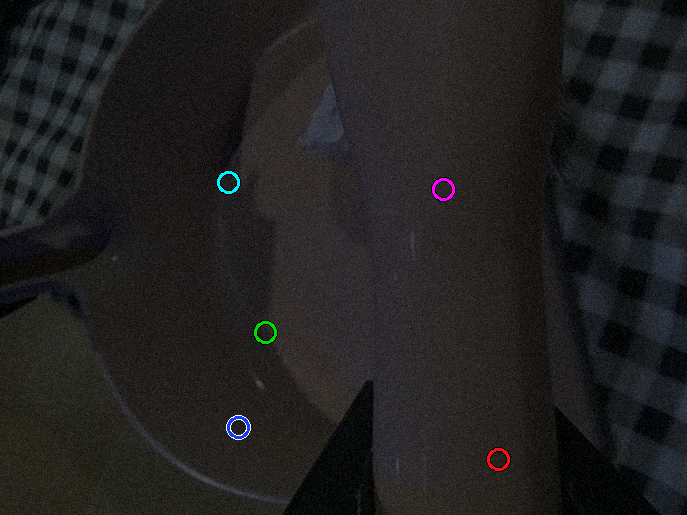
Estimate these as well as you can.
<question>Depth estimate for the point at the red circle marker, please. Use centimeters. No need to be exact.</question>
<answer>7 cm</answer>
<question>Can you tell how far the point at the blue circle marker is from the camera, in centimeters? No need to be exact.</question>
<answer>24 cm</answer>
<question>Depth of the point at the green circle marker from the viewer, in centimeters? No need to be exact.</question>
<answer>27 cm</answer>
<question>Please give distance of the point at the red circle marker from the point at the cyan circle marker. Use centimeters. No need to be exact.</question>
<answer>24 cm</answer>
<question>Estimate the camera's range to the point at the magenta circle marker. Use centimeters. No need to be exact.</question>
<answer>8 cm</answer>
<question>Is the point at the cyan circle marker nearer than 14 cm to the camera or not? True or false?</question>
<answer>false</answer>
